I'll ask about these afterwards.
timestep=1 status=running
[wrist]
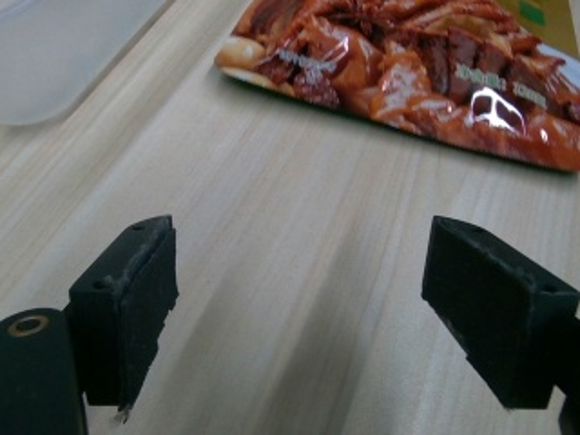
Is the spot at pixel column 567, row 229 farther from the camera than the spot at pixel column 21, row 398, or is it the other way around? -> the spot at pixel column 567, row 229
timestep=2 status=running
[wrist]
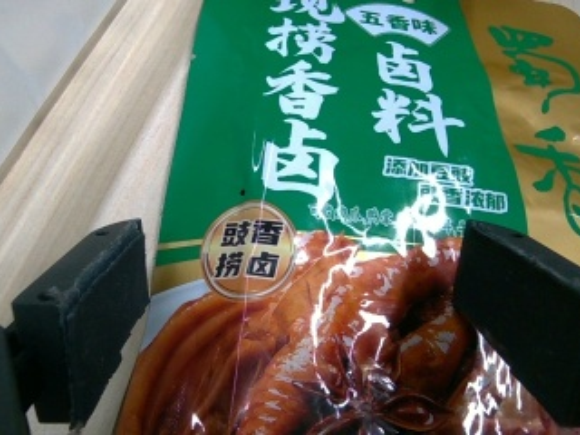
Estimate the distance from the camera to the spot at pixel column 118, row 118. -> ~12.3 centimeters
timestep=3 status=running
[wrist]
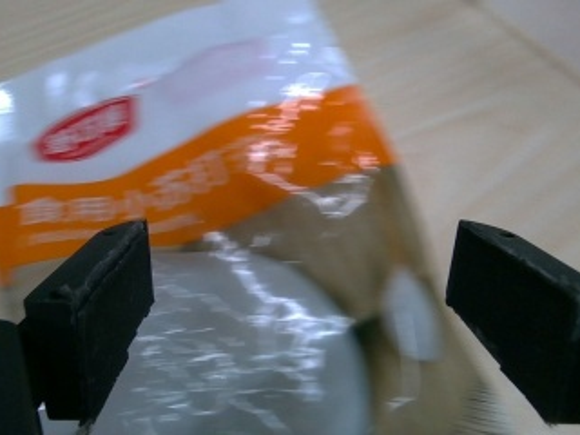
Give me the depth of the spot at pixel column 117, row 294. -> ~7.3 centimeters
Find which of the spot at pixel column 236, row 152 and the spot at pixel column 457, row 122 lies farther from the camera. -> the spot at pixel column 457, row 122
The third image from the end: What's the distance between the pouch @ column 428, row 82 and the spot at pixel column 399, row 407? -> ~12.5 centimeters
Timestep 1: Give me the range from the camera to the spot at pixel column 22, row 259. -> ~12.3 centimeters
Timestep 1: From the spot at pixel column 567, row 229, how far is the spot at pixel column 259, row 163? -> ~12.2 centimeters
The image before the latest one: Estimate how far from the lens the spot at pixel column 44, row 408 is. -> ~6.1 centimeters
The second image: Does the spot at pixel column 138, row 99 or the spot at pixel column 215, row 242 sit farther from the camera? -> the spot at pixel column 138, row 99
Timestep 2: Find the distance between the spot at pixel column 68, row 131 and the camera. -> ~11.8 centimeters
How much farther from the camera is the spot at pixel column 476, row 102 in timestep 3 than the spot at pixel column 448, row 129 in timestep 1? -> 3.1 centimeters
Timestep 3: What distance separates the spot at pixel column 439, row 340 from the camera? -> ~14.5 centimeters
